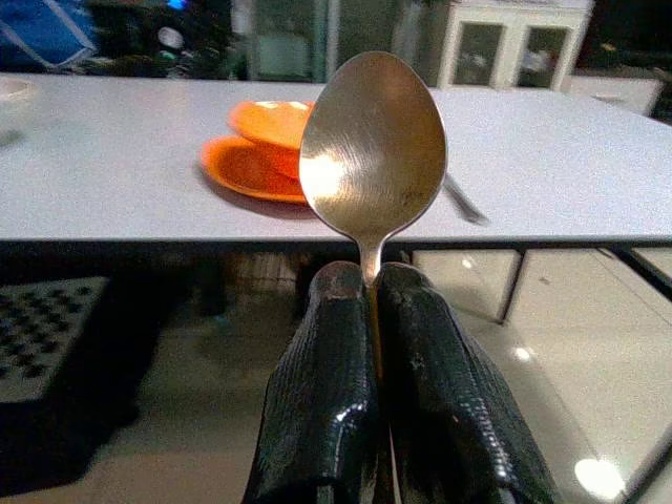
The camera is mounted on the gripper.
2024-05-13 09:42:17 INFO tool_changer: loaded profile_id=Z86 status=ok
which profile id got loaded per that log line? The loaded profile id is Z86.
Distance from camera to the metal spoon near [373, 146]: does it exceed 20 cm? no
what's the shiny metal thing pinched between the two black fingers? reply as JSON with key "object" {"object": "spoon"}
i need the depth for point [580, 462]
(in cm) The camera depth at point [580, 462] is 91.0 cm.
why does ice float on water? Ice floats because it is less dense than liquid water.
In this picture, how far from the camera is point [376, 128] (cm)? Point [376, 128] is at a depth of 12.1 cm.
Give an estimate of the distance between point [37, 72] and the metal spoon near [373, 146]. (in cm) Point [37, 72] and the metal spoon near [373, 146] are 115.6 cm apart.
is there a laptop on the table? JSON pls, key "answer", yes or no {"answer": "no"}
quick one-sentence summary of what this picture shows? A black two-fingered gripper holds a metal spoon upright in front of a pale table with orange dishes on it.
